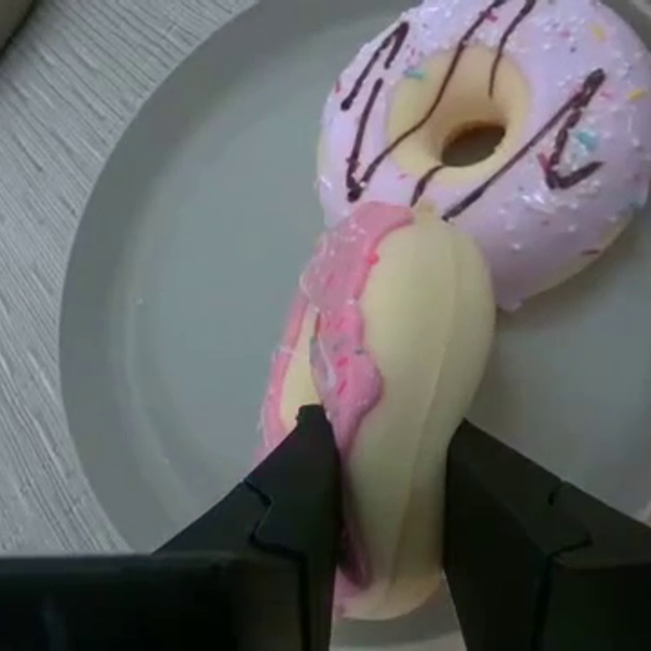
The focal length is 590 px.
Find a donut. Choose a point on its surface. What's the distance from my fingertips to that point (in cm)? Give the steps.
Where the fingertips would meet: at (382, 429), depth ≈ 10.9 cm
Donut: at (530, 71), depth ≈ 13.3 cm
Forward = object depth − fingertip depth = 13.3 − 10.9 = 2.4 cm
Right of the fingertips ≈ 3.6 cm
Down from the fingertips ≈ -7.7 cm
Straight-line distance = √(forward² + right² + down²) = √(2.4² + 3.6² + (-7.7)²) = 8.8 cm
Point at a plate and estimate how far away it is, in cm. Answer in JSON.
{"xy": [615, 351], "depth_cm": 13.8}
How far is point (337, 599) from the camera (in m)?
0.097
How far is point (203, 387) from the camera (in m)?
0.188
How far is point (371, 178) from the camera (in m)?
0.144
